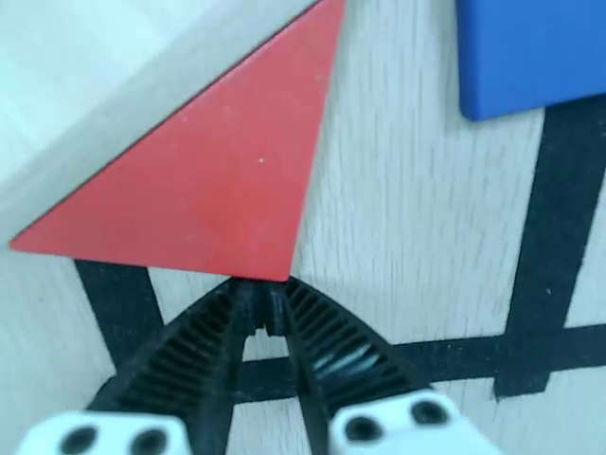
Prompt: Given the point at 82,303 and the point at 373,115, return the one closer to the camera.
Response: The point at 373,115.

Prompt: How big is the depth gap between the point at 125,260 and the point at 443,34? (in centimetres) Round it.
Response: 2 centimetres.

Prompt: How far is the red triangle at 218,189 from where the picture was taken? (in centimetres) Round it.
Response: 11 centimetres.

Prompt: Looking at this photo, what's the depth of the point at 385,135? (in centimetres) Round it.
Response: 10 centimetres.

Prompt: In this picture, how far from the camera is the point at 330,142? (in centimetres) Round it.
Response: 10 centimetres.

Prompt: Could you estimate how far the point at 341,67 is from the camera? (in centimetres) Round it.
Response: 10 centimetres.

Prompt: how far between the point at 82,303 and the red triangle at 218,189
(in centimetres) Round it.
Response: 5 centimetres.

